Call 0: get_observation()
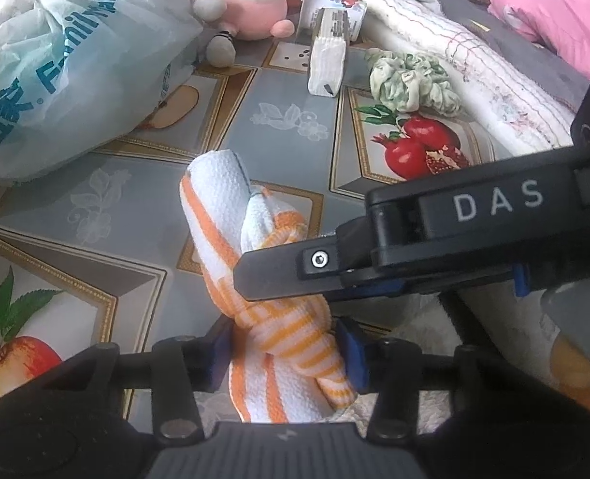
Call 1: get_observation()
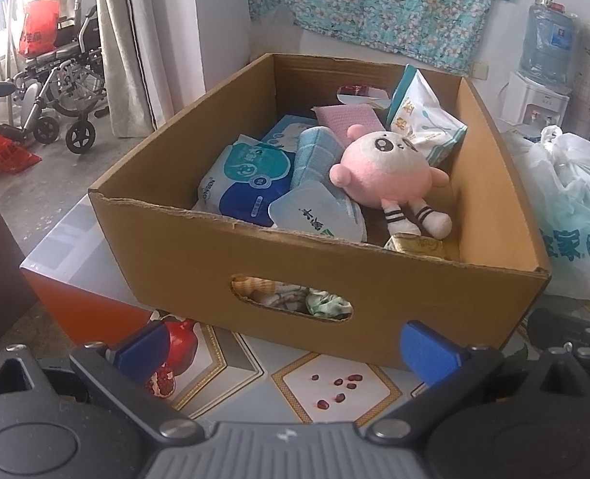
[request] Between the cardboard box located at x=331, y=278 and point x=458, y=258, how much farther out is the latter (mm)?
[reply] around 122 millimetres
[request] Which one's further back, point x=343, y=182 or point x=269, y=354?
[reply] point x=343, y=182
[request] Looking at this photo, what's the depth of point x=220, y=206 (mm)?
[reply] around 321 millimetres
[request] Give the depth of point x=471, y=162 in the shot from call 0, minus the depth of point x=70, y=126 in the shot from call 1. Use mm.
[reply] -1367 millimetres
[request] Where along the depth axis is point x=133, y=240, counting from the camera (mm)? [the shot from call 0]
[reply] around 179 millimetres
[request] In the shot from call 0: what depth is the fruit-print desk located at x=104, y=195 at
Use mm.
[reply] around 193 millimetres
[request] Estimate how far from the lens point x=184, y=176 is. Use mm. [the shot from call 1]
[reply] around 317 millimetres
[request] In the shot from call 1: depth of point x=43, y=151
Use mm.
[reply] around 1589 millimetres
